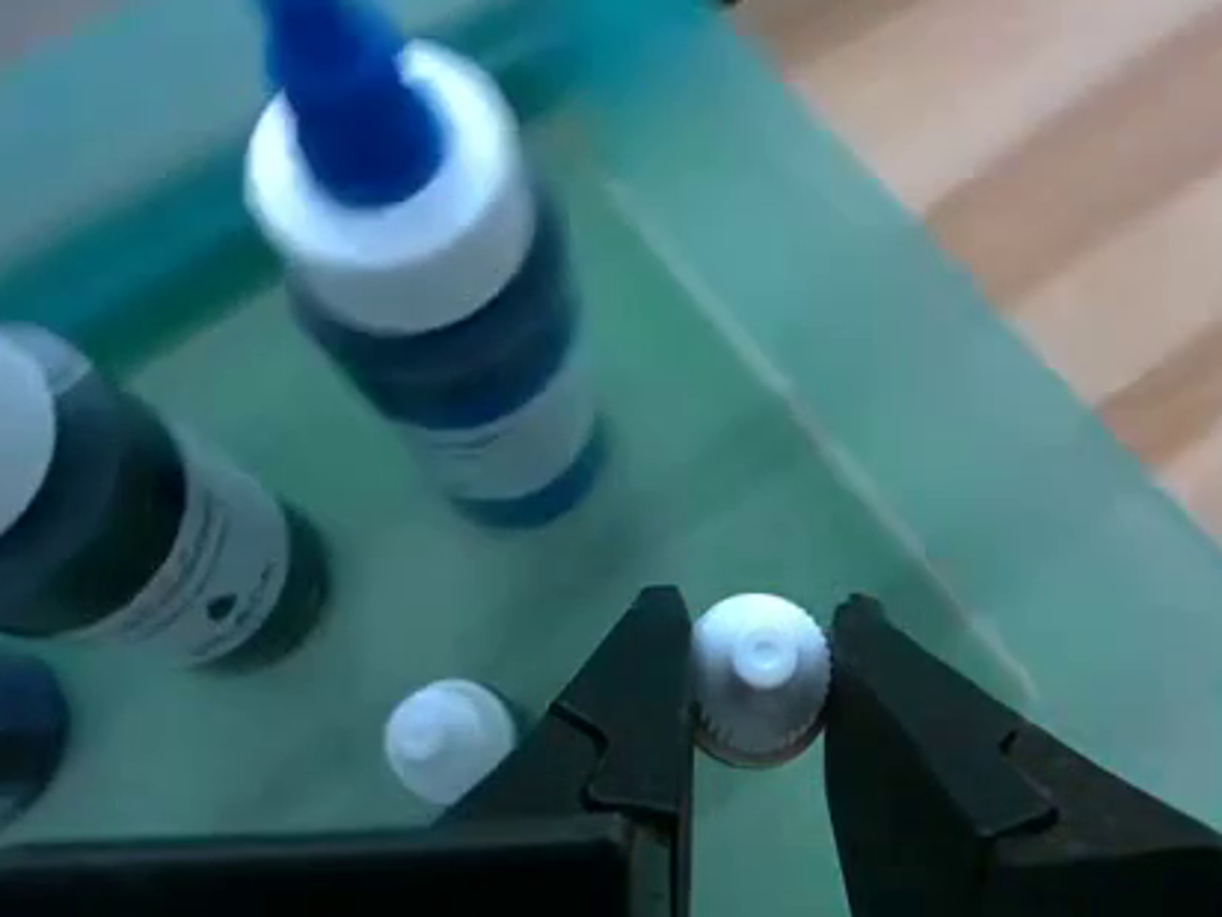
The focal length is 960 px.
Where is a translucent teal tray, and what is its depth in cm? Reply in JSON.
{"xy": [1042, 547], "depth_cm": 18.7}
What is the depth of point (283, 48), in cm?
8.1
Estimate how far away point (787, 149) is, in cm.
21.1
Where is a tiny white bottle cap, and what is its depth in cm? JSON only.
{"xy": [757, 678], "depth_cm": 9.3}
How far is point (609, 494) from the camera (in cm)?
18.8
